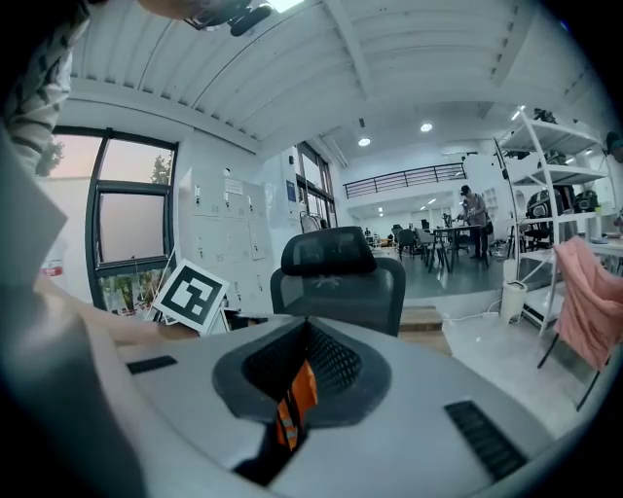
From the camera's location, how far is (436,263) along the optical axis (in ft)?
8.371

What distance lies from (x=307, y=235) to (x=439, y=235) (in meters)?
2.522

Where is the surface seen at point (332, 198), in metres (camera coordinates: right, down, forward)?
(0.921, -1.882, 5.401)

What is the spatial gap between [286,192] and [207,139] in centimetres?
171.8

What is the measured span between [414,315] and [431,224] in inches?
190.64

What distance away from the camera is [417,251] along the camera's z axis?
3.710 meters

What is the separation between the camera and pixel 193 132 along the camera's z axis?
1.297 m

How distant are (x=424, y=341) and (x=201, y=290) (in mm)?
1562

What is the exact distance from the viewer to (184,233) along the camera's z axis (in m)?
1.108

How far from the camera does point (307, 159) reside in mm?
4481

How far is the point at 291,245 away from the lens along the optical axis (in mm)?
567

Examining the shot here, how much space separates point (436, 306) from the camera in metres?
1.260

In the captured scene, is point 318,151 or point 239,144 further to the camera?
point 318,151

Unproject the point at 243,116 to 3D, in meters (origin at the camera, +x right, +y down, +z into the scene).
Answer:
(-0.874, -1.806, 1.521)

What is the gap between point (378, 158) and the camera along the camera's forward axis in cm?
445.6

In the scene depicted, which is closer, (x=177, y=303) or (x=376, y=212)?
(x=177, y=303)

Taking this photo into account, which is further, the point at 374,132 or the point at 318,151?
the point at 318,151
